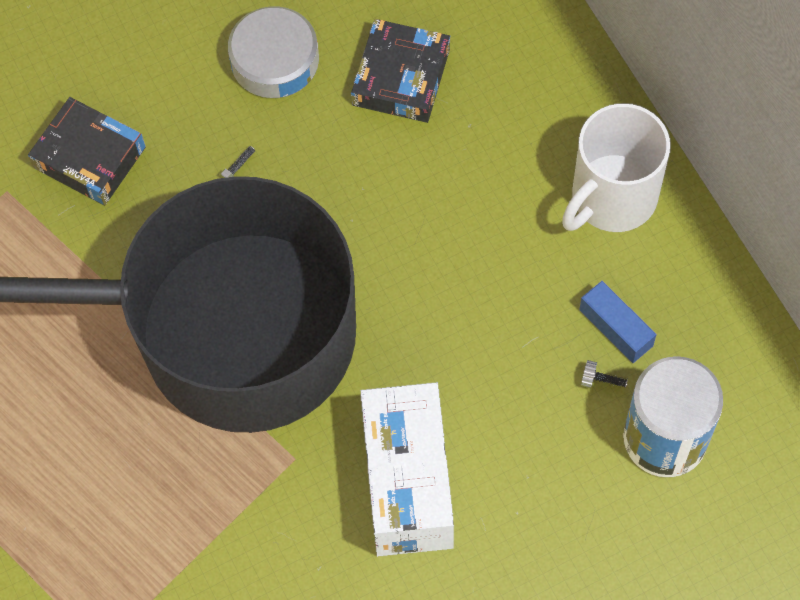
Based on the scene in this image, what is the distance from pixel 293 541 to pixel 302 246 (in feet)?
0.91

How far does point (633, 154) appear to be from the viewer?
5.940 feet

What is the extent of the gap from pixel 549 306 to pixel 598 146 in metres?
0.16

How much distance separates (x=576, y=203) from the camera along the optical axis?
1718mm

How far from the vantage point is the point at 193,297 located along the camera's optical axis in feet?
5.82

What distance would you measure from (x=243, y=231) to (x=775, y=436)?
1.688 ft

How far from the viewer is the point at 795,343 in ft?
5.74

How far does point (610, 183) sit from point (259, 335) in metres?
0.34

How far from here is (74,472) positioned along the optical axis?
1.72m

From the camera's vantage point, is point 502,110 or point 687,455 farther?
point 502,110

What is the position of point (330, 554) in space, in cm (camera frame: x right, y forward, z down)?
(-6.0, 168.3, 22.0)

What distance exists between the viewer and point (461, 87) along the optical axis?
185.7 cm

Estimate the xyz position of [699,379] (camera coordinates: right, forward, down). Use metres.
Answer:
(0.250, 1.621, 0.066)

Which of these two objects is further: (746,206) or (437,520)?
(746,206)

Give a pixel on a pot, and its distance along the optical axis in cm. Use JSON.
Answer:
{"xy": [230, 302], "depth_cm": 177.1}

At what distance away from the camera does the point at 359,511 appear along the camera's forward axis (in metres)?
1.70

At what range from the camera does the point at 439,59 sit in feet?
6.03
